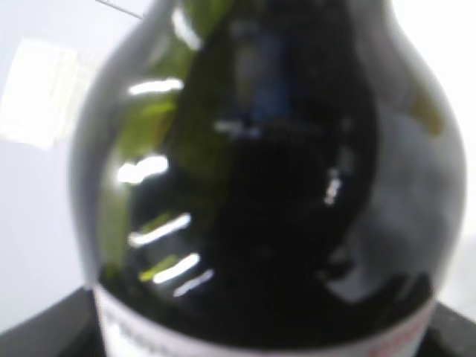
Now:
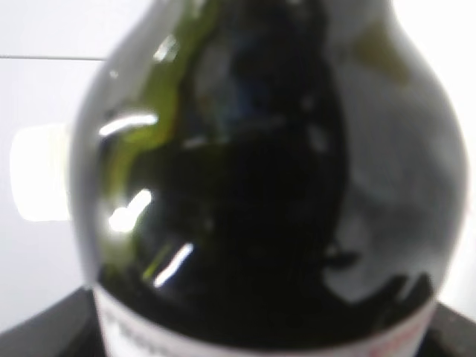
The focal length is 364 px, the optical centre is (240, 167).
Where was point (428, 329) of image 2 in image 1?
on the gripper
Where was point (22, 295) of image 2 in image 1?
out of view
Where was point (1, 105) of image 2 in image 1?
out of view
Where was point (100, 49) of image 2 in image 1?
out of view
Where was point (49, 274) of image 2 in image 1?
out of view
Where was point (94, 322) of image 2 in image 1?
on the gripper
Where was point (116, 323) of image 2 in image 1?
on the gripper
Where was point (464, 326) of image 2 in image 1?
on the gripper
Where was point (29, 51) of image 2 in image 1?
out of view
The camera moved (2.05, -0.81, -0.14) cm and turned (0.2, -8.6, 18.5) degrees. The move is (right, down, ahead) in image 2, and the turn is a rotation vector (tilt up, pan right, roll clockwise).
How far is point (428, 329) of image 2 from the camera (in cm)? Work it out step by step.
Same point in image 1: it moves with the camera, so can't triangulate
Depth by eye: about 7.2 cm
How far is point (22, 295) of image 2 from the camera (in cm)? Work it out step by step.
Same point in image 1: out of view, so can't triangulate
Depth by eye: about 30.1 cm
